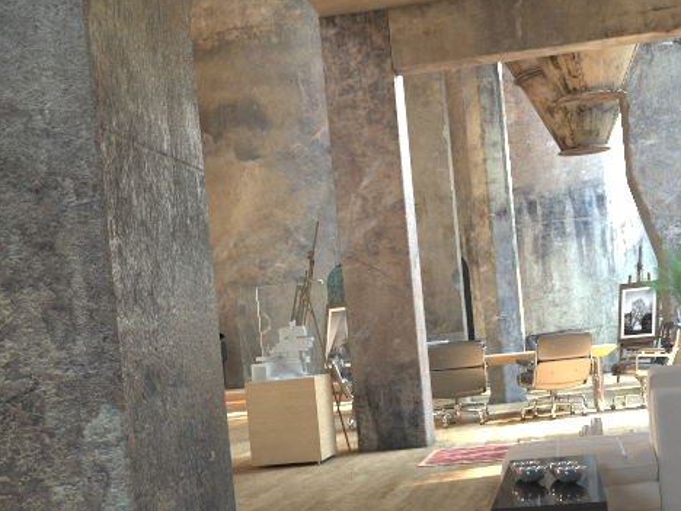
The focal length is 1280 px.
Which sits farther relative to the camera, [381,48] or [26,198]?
[381,48]

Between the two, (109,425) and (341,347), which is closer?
(109,425)

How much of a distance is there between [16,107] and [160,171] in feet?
2.09

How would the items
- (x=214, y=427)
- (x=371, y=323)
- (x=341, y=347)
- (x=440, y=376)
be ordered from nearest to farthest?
(x=214, y=427)
(x=371, y=323)
(x=440, y=376)
(x=341, y=347)

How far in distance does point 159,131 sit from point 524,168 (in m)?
20.7

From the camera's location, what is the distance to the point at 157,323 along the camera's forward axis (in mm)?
4039

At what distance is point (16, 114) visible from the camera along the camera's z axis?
374 centimetres

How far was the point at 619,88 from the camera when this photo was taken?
15.6m

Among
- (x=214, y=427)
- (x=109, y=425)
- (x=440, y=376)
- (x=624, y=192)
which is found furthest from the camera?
(x=624, y=192)

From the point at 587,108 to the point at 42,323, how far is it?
17039 mm

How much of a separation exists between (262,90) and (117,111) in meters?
21.8

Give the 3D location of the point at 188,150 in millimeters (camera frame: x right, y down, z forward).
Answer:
(-546, -371, 4621)

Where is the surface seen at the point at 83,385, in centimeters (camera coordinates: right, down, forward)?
(-74, 38, 367)

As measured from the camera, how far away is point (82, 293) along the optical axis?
12.1 feet

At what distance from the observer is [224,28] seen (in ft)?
84.2

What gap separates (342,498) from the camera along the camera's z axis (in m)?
7.88

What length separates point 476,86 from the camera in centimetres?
1736

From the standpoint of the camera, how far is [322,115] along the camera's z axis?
2580 cm

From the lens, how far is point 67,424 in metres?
3.67

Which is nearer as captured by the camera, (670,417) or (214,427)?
(214,427)

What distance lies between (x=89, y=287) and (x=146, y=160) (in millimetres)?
598

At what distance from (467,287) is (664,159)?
8.41 meters

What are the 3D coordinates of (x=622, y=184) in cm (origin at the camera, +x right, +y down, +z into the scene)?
(534, -132, 2474)
